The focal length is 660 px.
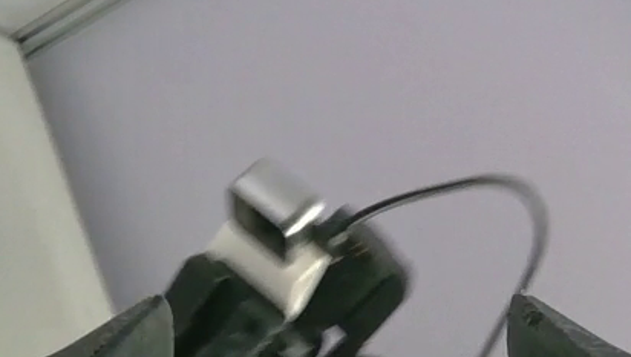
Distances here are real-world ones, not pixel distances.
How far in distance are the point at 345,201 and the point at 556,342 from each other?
0.697m

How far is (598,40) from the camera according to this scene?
0.754 meters

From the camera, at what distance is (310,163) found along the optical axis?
82.6 cm

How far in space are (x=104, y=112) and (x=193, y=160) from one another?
147 mm

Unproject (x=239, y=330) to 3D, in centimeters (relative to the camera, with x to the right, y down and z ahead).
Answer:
(-3.6, 7.3, 31.3)

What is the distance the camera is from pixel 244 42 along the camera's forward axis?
86.8 centimetres

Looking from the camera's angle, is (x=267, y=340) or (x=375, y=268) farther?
(x=375, y=268)

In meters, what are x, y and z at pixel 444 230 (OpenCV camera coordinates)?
(0.154, 0.062, 0.773)

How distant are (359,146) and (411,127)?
67 millimetres

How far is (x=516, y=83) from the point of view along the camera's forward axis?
0.772 metres

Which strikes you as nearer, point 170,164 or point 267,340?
point 267,340

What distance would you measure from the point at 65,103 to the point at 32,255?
271 mm

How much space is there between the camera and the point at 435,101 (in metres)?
0.794

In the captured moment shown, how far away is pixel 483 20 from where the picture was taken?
2.595 feet

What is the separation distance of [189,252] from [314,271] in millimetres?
548

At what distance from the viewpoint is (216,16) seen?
0.883m

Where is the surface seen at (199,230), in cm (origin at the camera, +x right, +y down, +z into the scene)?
(-14.8, 6.8, 85.4)

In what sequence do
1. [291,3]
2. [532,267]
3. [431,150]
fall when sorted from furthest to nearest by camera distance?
1. [291,3]
2. [431,150]
3. [532,267]

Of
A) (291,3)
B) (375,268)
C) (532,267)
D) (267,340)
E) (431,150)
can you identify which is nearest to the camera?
(267,340)

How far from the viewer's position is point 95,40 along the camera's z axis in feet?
3.038

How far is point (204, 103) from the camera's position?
87.3 centimetres

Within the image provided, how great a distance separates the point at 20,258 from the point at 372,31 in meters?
0.482

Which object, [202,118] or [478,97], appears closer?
[478,97]
